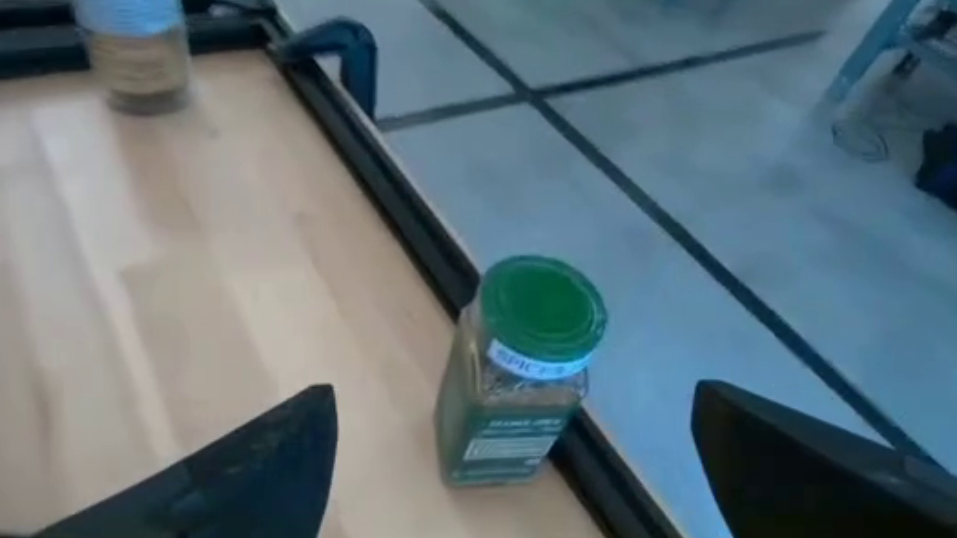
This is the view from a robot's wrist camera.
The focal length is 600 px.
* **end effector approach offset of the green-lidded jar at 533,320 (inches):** 3.2
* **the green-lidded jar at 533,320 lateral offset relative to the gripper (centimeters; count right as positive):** 1.5
